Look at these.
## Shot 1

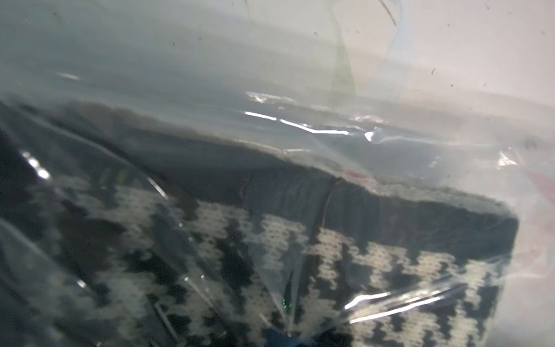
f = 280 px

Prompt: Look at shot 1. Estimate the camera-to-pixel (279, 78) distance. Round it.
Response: 12 centimeters.

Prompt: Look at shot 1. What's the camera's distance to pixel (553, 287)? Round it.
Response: 16 centimeters.

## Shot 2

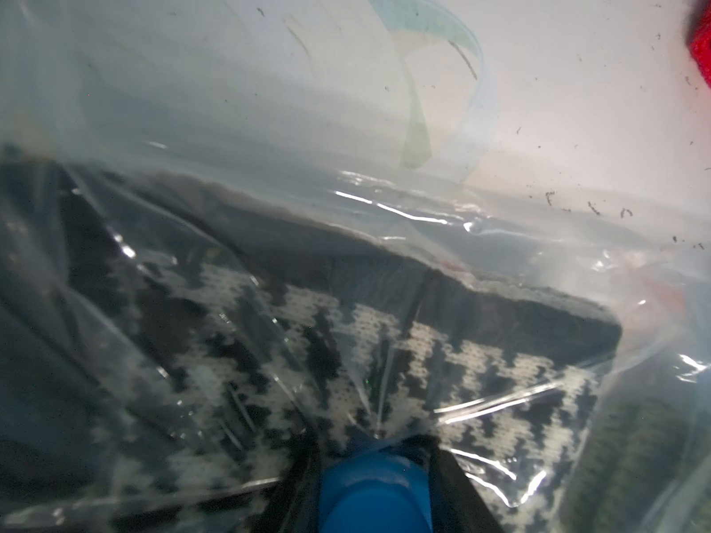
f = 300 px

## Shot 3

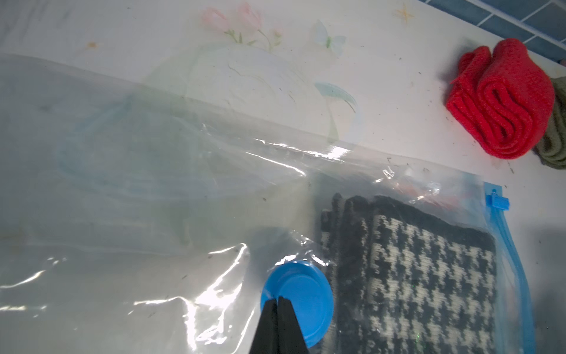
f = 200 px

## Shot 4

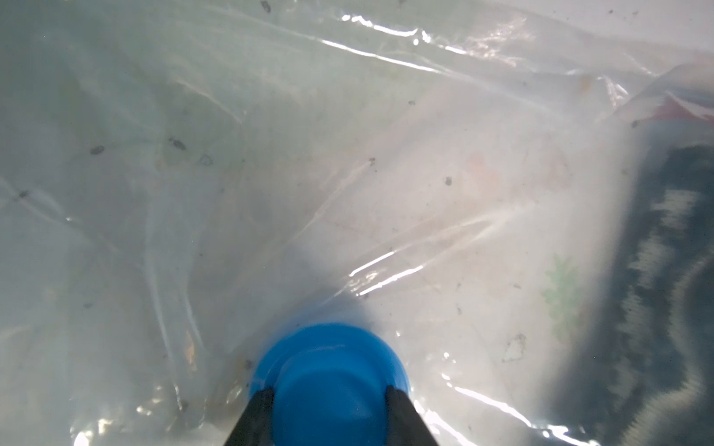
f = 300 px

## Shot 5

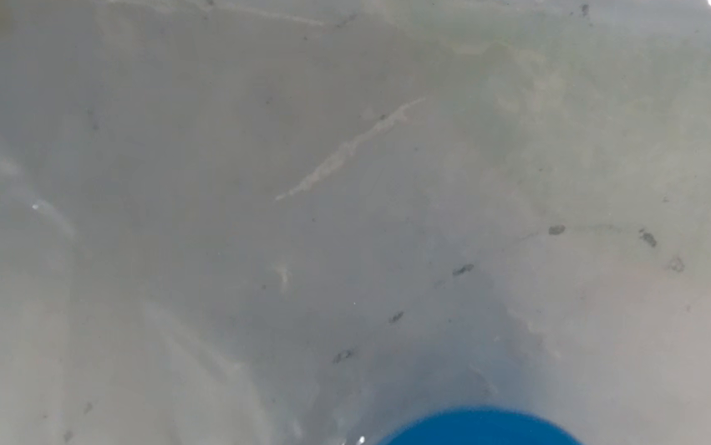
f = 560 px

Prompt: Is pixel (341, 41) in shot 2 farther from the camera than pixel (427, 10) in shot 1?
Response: No.

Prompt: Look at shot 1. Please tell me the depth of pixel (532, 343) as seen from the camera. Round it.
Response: 16 centimeters.

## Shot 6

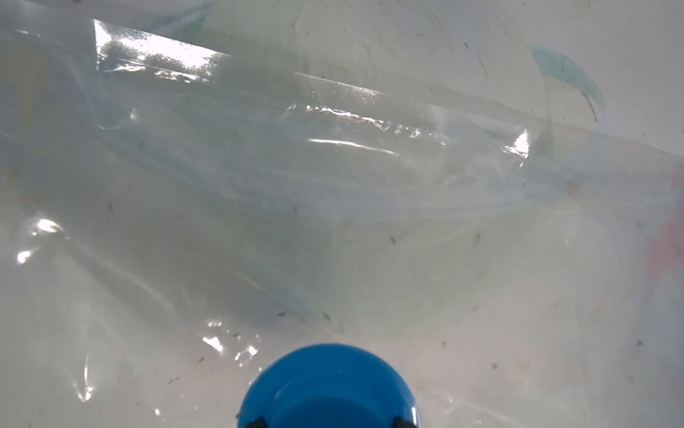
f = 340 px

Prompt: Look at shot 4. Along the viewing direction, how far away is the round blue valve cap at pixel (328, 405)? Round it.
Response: 8 centimeters.

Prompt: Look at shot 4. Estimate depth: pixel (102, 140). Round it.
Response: 8 centimeters.

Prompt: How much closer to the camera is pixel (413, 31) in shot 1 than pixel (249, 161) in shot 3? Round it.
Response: 4 centimeters.

